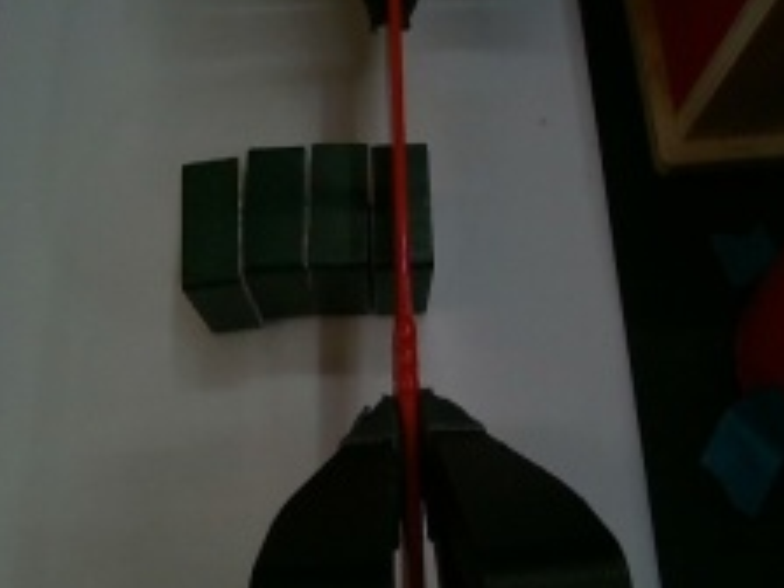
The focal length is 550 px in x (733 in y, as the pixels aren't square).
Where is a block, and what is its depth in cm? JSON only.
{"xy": [215, 281], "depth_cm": 18.6}
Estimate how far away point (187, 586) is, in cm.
19.9
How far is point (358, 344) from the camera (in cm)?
22.0
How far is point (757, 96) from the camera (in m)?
0.212
